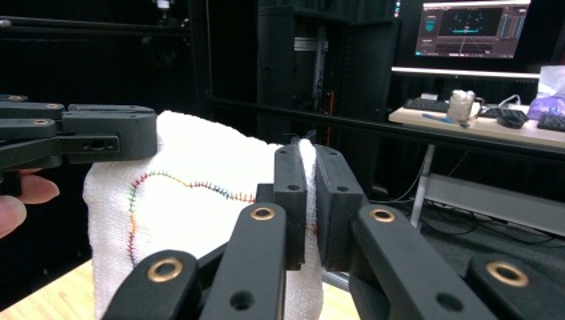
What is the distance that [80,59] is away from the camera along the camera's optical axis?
1.015m

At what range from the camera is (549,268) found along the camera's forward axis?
1385mm

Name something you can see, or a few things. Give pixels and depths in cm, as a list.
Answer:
- towel (193, 194): 12.7 cm

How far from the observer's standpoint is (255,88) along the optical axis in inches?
53.40

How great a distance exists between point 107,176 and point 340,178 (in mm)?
123

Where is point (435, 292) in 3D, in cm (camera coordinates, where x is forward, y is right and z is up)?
(4.9, 2.6, -2.3)

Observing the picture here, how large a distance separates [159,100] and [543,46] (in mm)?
1576

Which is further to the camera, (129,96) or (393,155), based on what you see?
(393,155)

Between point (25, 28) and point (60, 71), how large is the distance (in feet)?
0.480

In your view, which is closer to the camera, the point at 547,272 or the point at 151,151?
the point at 151,151

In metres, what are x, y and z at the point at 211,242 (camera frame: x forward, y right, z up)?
(0.110, -0.027, -0.031)

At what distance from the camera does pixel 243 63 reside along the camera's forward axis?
132.8 centimetres

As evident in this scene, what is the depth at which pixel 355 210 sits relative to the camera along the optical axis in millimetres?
80

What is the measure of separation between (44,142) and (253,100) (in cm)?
129.3

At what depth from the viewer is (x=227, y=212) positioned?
0.120 metres

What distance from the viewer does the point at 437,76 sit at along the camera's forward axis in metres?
1.315

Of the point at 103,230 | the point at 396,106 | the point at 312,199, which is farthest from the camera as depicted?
the point at 396,106

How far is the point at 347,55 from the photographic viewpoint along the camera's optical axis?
6.005ft
